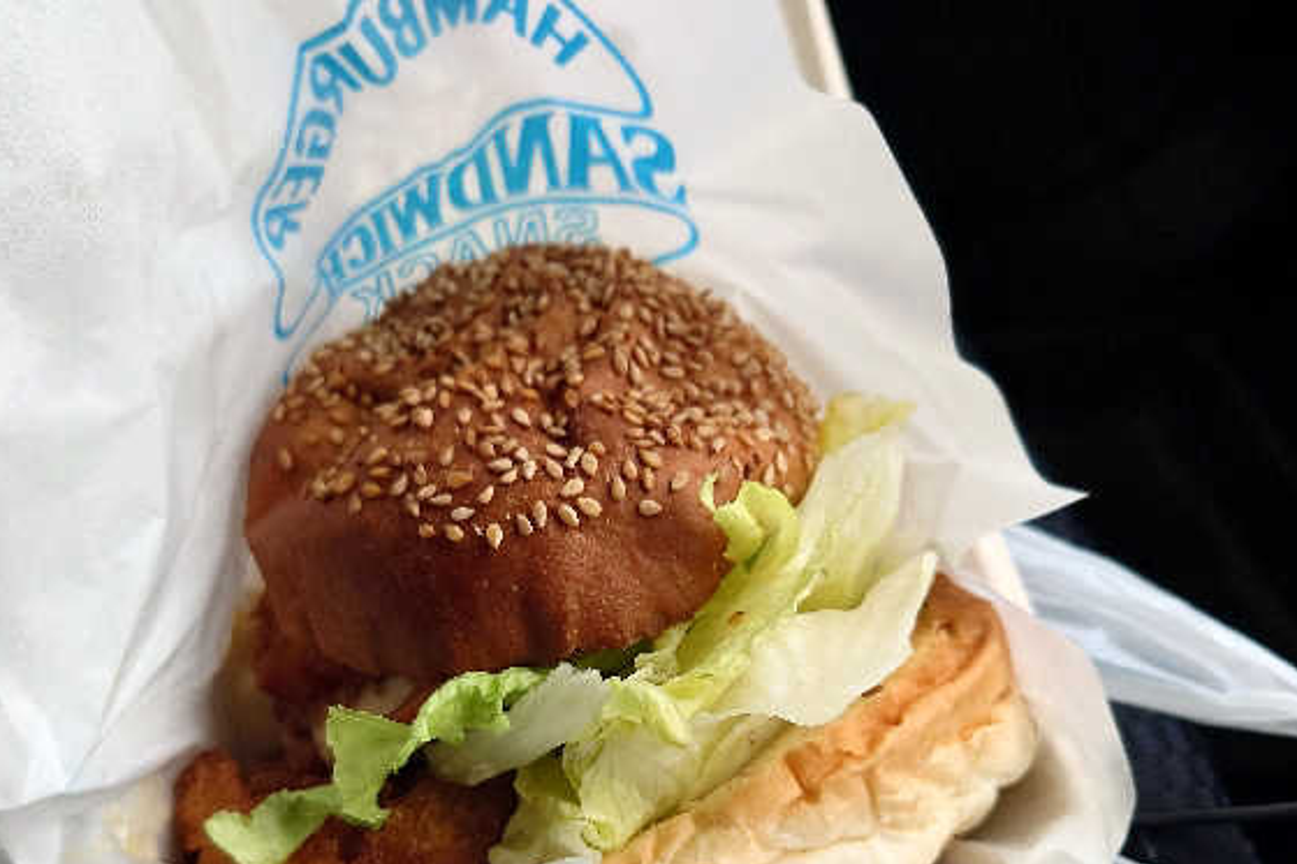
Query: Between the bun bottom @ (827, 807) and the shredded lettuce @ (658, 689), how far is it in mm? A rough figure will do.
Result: 35 mm
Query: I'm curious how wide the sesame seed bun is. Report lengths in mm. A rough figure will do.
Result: 95 mm
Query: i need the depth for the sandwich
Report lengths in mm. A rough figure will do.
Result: 464 mm
